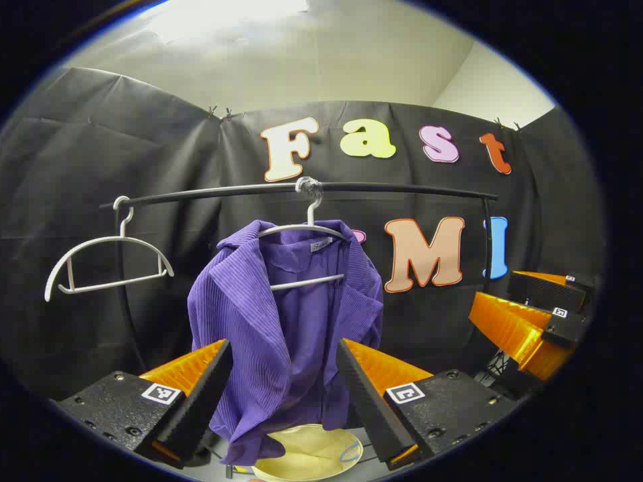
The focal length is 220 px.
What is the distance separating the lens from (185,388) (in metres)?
0.057

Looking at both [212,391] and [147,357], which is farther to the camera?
[147,357]

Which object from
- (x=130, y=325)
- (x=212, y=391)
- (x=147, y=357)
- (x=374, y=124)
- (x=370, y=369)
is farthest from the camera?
(x=374, y=124)

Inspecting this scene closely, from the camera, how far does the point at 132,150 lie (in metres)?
0.477

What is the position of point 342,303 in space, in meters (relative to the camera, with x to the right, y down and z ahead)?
(0.040, 0.125, 0.365)

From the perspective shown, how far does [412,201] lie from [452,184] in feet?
0.705

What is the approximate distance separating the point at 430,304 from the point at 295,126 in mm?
1087

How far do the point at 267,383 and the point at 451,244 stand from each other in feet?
2.475

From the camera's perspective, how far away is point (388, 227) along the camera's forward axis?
2.421ft

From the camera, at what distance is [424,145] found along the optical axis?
768 mm

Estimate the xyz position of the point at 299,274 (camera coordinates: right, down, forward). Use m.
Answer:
(-0.037, 0.064, 0.352)

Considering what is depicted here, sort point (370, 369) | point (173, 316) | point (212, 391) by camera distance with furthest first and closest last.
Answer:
point (173, 316) > point (370, 369) > point (212, 391)

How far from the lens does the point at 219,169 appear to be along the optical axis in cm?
106.0

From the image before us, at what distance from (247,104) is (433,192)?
140.1cm

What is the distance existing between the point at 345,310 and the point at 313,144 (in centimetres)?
84.8

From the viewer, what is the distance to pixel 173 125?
687 millimetres

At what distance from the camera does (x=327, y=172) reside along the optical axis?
863mm

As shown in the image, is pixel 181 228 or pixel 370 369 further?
pixel 181 228

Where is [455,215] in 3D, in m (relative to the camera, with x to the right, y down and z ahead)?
(0.517, -0.110, 0.699)

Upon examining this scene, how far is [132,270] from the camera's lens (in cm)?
47.6

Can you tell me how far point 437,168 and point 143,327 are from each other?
129.2cm

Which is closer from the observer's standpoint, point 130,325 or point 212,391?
point 212,391

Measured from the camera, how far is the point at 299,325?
33.7cm
